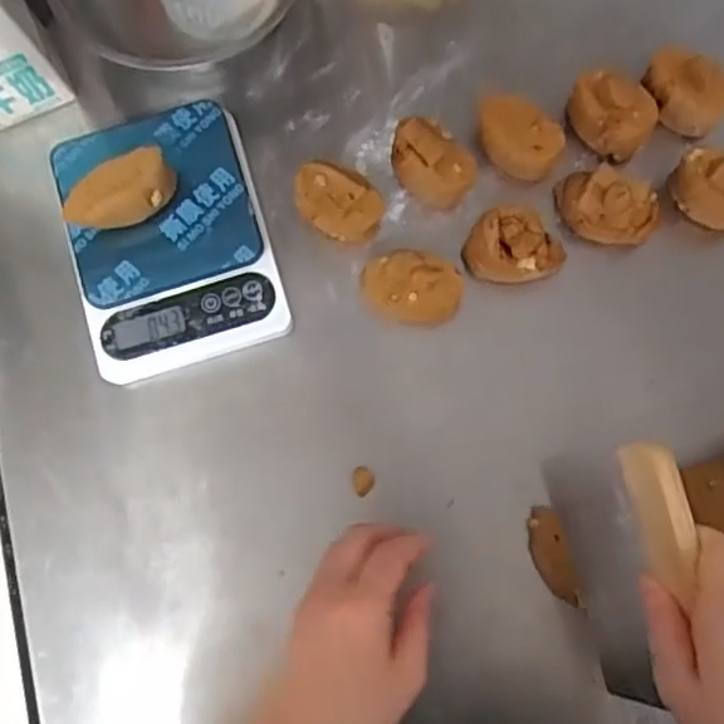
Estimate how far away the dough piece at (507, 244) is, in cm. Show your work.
Opposite edges: (461, 254), (566, 254)
True span ≈ 7.0 cm
Span in the image = 566 - 461 = 105 px
Focal length ≈ 750 px
Depth = focal length × true span / span in the image = 750 × 7.0 / 105 = 50.0 cm
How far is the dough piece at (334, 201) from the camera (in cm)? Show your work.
Opposite edges: (295, 201), (384, 202)
True span ≈ 6.1 cm
Span in the image = √((384 - 295)² + (202 - 201)²) = 89 px
Depth = focal length × true span / span in the image = 750 × 6.1 / 89 = 51.4 cm
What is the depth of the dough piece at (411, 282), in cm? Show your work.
Opposite edges: (361, 286), (463, 286)
True span ≈ 6.9 cm
Span in the image = 463 - 361 = 102 px
Depth = focal length × true span / span in the image = 750 × 6.9 / 102 = 50.7 cm
